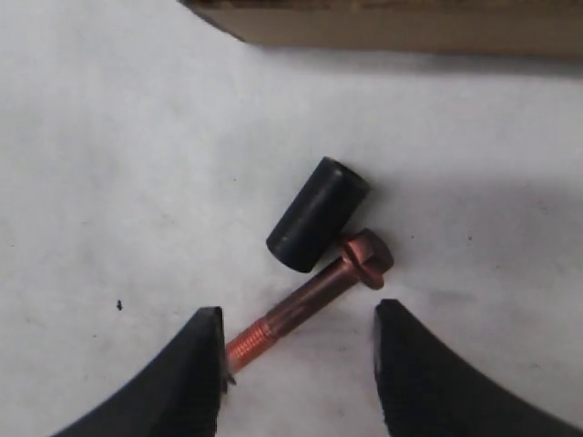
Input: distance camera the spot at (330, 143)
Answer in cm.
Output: 13.5
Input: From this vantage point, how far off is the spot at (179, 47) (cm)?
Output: 13.7
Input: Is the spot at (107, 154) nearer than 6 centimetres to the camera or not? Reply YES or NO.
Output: NO
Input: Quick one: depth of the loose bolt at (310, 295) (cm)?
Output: 14.1
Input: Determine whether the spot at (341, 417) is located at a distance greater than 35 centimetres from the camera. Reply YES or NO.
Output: NO
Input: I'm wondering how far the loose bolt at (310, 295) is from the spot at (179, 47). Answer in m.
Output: 0.087
